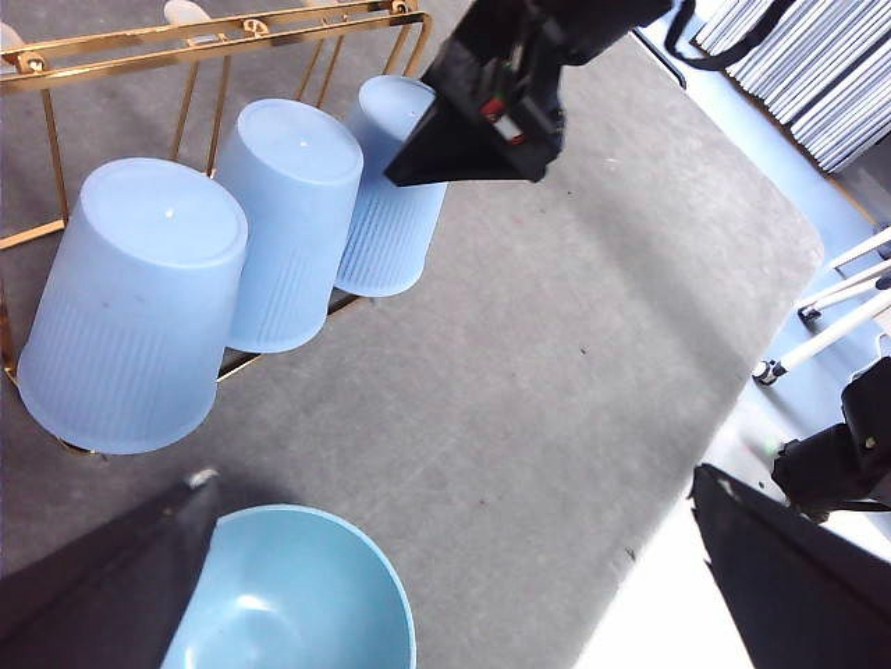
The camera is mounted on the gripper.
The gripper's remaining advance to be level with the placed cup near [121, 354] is 119 millimeters.
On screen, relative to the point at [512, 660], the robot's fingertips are higher.
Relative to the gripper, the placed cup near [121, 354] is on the left.
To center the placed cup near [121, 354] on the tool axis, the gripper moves 128 millimeters to the left and 21 millimeters down.
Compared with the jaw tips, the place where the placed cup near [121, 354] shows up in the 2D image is higher.
